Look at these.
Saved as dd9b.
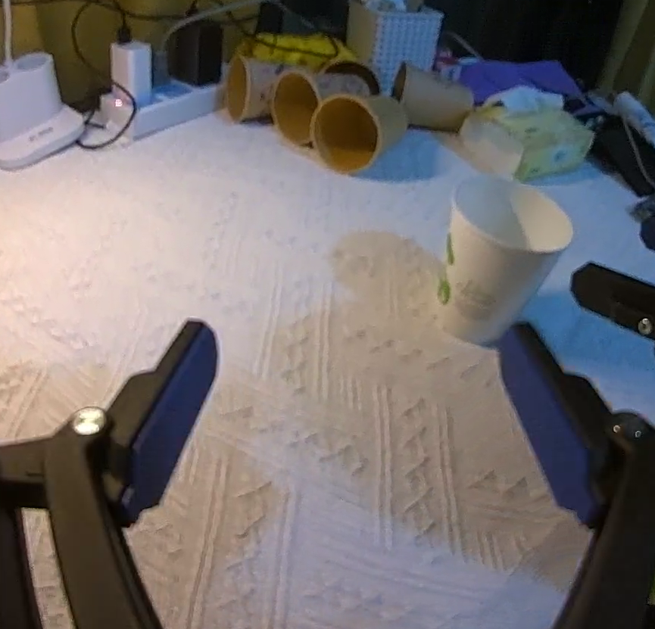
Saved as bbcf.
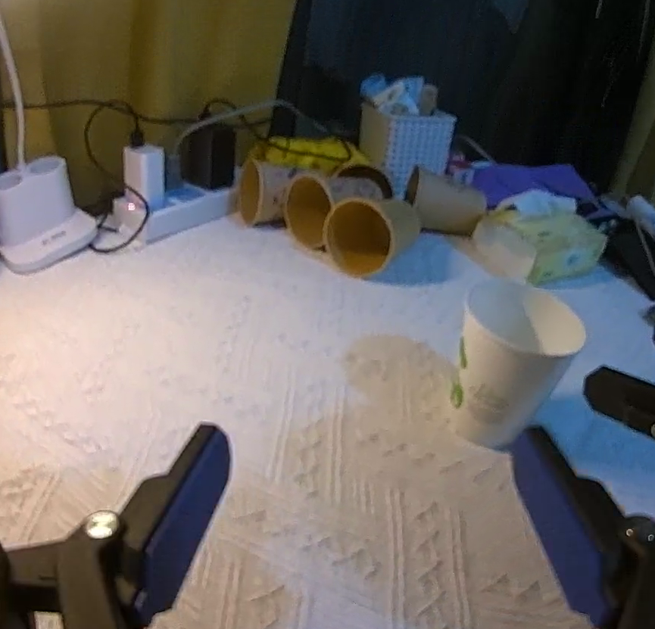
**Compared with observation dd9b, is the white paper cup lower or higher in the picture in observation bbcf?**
lower

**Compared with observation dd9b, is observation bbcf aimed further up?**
yes

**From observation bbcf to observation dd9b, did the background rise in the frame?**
yes

